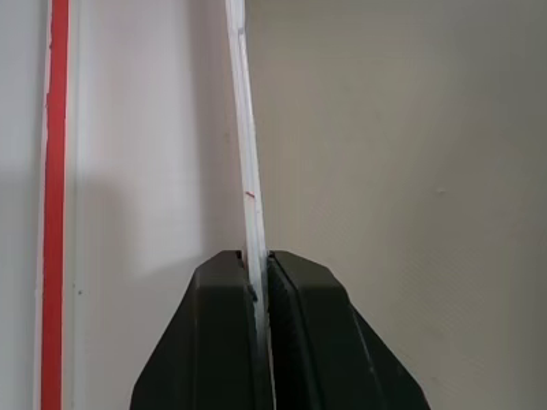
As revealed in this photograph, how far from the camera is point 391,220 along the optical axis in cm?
11.8

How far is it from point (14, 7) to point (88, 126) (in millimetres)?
39

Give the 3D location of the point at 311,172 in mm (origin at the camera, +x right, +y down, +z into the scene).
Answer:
(8, -7, 122)

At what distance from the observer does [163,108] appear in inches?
4.99

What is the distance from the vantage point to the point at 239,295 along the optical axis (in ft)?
0.240

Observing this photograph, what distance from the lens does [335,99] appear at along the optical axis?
12.9 cm

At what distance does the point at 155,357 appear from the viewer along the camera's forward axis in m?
0.067

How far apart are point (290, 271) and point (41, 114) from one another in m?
0.077

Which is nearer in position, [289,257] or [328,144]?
[289,257]

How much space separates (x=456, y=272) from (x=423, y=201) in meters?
0.017

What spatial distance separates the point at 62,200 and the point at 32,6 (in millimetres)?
54

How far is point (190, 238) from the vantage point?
11.6 centimetres

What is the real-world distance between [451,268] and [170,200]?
0.061 meters

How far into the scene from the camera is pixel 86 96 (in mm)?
126

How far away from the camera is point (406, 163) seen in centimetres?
12.3

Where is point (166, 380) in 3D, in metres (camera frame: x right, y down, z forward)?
(-0.013, 0.021, 0.063)

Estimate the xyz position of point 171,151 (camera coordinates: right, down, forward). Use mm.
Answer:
(-23, -12, 123)

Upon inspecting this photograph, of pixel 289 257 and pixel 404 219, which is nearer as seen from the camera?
pixel 289 257

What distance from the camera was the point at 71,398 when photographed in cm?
10.1

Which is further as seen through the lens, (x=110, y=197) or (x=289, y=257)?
(x=110, y=197)
